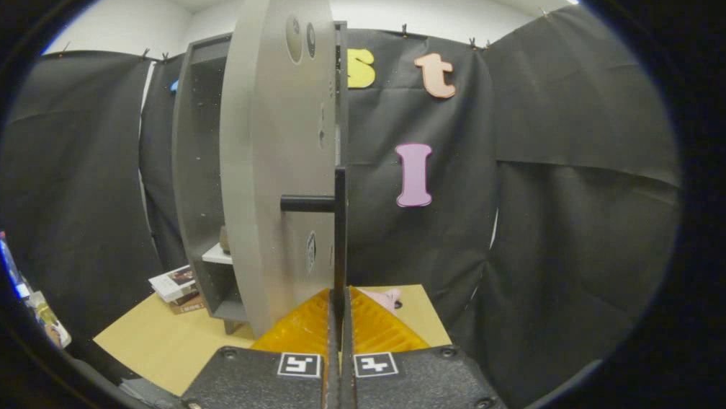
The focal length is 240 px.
(1) From where this photo was taken, how far away is the wooden table at pixel x=169, y=340? [centimetres] Answer in a sentence.
Solution: It's about 42.5 cm away.
(2) Please identify which of the white shelf at pixel x=216, y=254 and the point at x=178, y=159 is nearest the camera. Answer in a sentence.
Solution: That's the point at x=178, y=159.
(3) Depth to the grey shoe cabinet at pixel x=198, y=173, please. [centimetres] Answer in a sentence.
Solution: I'd say 48.1 cm.
(4) From this vantage point, how far off is the point at x=367, y=111? [centimetres] Tell me briefly.
Solution: 96.8 cm.
(5) Which one is more distant from the lens: the point at x=508, y=301 or the point at x=498, y=197? Answer in a sentence.
Solution: The point at x=498, y=197 is further away.
(6) What's the range from the camera to the point at x=412, y=190? [centimetres] Answer in a sentence.
Solution: I'd estimate 103.6 cm.
(7) Looking at this photo, what's the depth of the point at x=362, y=129? [centimetres] Tell me briefly.
Solution: About 98.1 cm from the camera.
